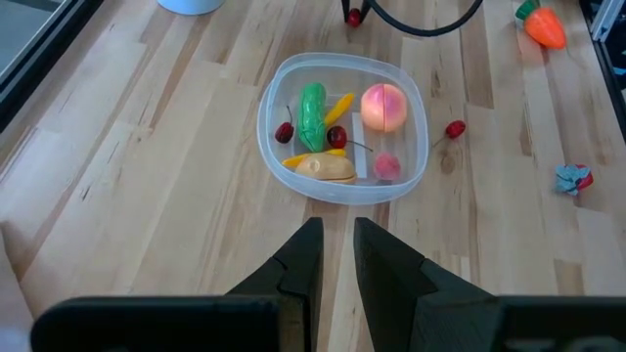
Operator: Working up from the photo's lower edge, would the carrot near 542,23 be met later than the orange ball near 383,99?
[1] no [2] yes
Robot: 2
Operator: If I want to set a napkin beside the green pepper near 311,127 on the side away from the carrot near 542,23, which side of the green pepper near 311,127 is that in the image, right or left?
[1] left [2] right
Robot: 1
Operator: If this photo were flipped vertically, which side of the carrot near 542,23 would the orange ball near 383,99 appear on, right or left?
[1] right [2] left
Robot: 2
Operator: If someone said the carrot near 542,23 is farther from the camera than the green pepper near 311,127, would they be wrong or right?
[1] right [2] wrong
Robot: 1
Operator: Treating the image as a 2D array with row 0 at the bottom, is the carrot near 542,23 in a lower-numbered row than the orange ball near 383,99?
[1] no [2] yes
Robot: 1
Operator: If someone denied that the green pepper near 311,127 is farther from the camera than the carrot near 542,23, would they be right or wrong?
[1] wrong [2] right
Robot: 2
